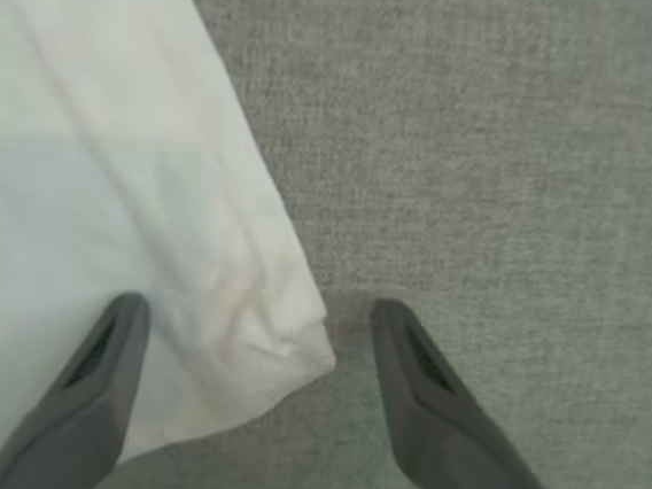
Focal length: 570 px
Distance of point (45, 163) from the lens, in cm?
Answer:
8.0 cm
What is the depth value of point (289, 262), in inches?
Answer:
3.8 in
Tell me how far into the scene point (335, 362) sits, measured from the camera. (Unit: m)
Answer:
0.103 m
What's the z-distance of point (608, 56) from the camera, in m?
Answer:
0.114 m
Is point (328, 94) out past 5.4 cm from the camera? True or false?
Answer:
true
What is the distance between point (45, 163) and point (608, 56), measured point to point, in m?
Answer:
0.103 m
